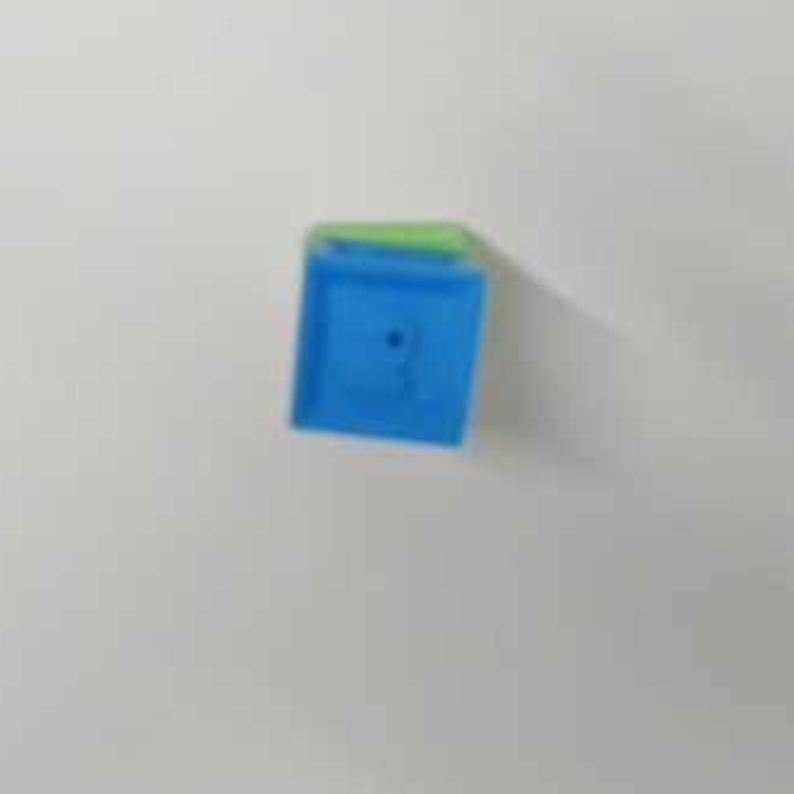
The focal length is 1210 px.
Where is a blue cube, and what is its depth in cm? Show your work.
Location: (388, 309)
Edges: (299, 331), (475, 349)
Span in the image = √((475 - 299)² + (349 - 331)²) = 177 px
Actual span ≈ 5.3 cm
Depth = focal length · actual span / span in the image = 1210 · 5.3 / 177 = 36.2 cm
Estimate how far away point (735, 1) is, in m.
0.433
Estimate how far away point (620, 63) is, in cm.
43.8
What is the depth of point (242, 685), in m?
0.502
